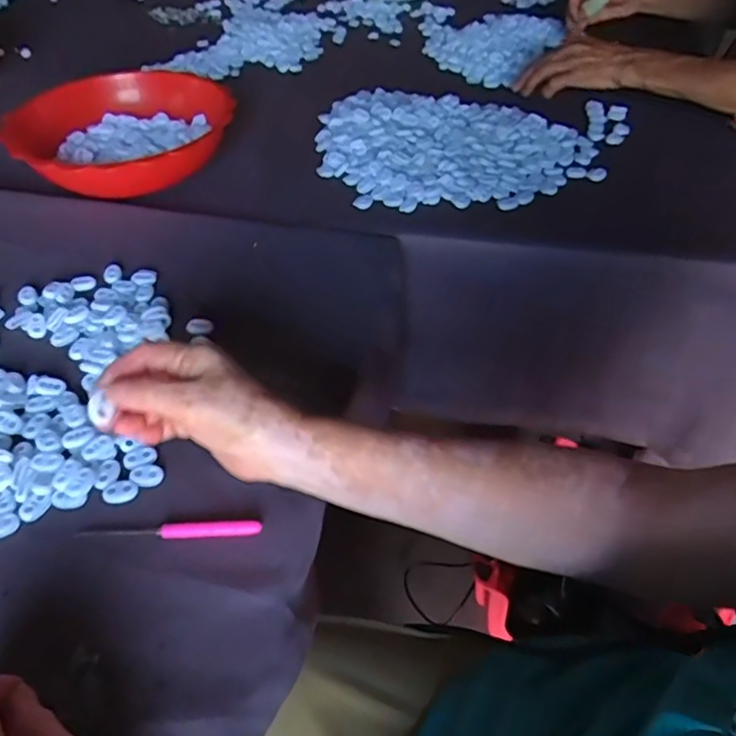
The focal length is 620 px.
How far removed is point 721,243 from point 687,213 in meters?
0.06

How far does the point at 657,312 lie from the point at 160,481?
0.51m

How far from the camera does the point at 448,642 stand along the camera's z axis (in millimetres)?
435

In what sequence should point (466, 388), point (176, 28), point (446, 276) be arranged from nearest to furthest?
point (446, 276), point (466, 388), point (176, 28)

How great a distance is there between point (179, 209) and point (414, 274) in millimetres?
260

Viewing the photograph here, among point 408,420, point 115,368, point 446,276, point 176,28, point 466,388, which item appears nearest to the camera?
point 115,368

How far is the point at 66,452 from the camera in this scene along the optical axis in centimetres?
43.6

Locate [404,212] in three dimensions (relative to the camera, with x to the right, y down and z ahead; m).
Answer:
(0.040, -0.171, 0.684)

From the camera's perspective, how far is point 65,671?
34.0 cm

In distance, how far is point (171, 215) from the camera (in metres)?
0.66

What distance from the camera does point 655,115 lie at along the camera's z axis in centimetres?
76.6

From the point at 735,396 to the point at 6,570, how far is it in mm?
693

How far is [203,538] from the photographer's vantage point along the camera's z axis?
39.6cm

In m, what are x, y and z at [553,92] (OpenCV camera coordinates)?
(0.250, -0.370, 0.831)

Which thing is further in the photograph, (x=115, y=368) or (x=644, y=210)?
(x=644, y=210)

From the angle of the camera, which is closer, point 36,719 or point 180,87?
point 36,719

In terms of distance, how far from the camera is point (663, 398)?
0.70 m

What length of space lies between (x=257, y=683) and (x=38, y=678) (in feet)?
0.39

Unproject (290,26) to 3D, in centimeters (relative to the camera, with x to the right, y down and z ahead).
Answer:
(-13.1, -58.0, 105.1)

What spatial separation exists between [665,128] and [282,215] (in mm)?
484

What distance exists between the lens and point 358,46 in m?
1.06

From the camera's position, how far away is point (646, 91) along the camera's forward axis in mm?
789

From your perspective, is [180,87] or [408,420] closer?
[180,87]
